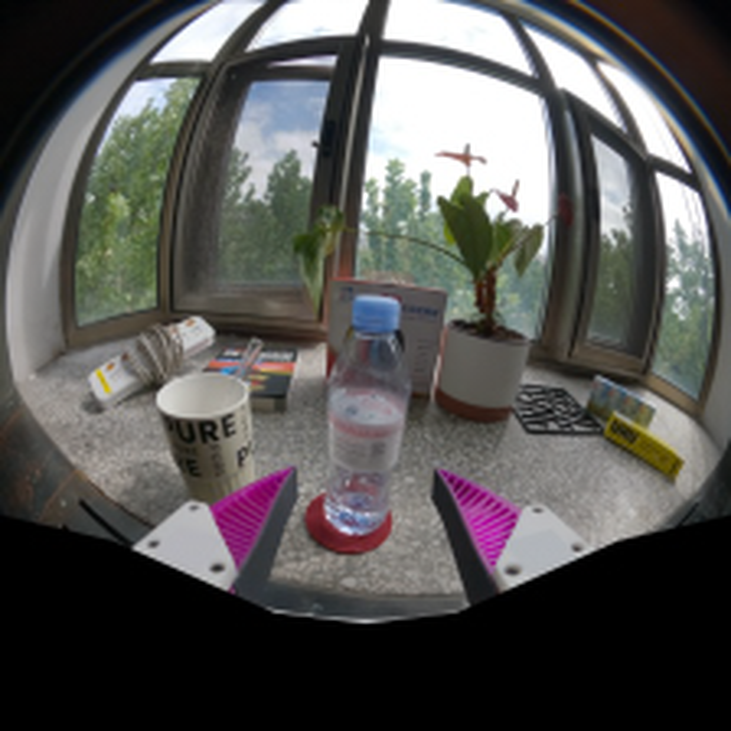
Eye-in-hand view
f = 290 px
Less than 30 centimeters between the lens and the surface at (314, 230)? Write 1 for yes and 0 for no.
0
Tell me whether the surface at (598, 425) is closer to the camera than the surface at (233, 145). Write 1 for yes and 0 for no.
1
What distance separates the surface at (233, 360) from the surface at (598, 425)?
83 centimeters
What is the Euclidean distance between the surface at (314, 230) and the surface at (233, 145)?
65 centimeters
